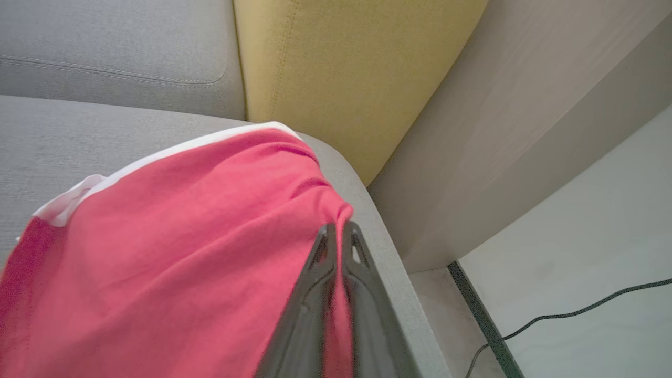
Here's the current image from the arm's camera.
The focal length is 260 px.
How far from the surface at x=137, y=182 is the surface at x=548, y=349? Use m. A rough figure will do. 0.80m
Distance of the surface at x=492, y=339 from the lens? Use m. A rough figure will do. 0.68m
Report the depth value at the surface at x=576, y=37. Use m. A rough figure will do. 0.31m
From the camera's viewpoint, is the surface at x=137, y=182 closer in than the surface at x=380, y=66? yes
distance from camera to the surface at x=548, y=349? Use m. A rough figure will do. 0.56m
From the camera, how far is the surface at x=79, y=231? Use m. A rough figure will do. 0.12m
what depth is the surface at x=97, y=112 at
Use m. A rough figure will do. 0.25m
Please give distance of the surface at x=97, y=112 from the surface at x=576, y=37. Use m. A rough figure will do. 0.56m
